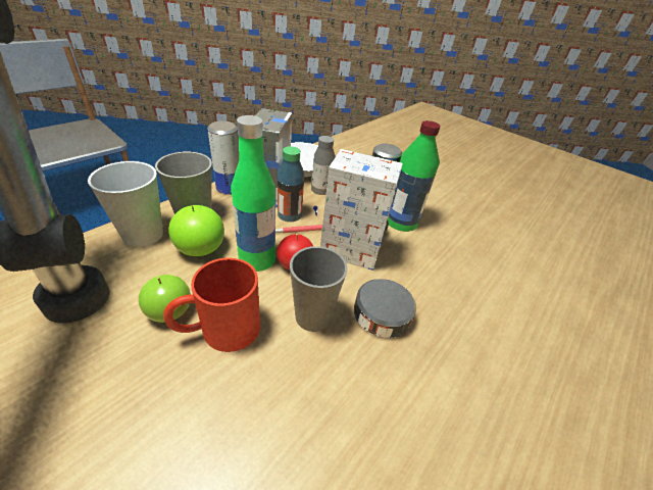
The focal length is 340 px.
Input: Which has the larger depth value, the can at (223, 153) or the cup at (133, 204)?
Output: The can.
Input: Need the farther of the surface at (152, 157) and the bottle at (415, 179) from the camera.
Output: The surface at (152, 157).
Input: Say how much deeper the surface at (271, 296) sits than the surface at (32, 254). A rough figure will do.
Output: 5in.
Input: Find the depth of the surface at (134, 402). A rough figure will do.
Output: 15in.
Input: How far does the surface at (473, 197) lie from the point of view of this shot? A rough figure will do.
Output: 30in.
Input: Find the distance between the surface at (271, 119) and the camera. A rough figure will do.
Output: 24in.
